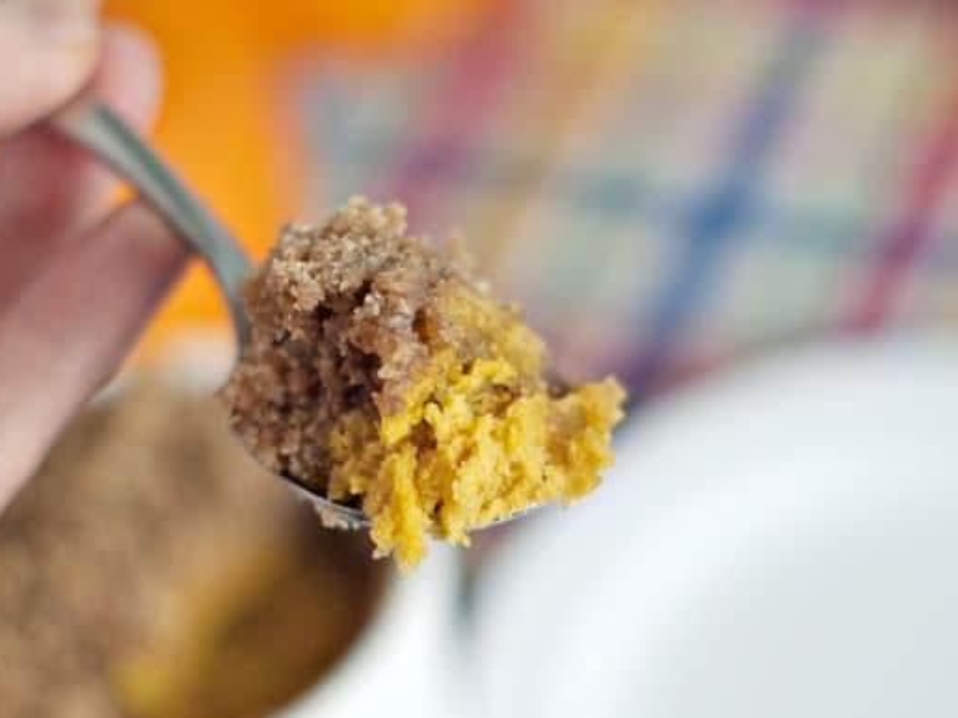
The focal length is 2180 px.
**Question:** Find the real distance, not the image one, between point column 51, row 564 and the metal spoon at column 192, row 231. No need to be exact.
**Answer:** Around 2 in.

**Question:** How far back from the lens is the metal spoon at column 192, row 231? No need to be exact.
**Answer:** I'd estimate 12 in.

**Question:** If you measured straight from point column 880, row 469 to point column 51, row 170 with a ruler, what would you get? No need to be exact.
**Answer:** Roughly 6 in.

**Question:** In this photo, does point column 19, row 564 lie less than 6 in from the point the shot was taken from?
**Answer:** No.

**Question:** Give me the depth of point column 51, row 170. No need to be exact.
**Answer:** 13 in.

